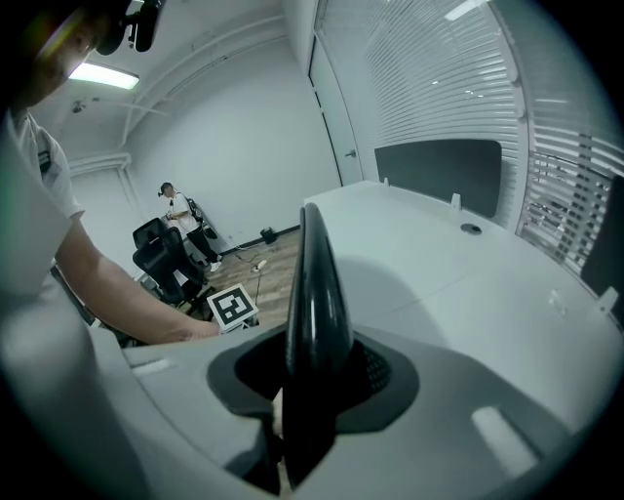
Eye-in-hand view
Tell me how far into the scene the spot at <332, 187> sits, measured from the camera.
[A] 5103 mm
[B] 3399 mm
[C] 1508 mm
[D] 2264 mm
D
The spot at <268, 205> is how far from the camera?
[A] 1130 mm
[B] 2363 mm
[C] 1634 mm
B
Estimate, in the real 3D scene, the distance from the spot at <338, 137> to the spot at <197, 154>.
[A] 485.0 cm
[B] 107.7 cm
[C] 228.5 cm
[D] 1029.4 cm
C
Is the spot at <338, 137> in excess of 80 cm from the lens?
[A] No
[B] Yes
B
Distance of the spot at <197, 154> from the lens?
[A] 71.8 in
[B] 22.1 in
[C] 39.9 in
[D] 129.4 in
A
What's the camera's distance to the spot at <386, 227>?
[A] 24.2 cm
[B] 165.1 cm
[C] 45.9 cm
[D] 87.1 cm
C
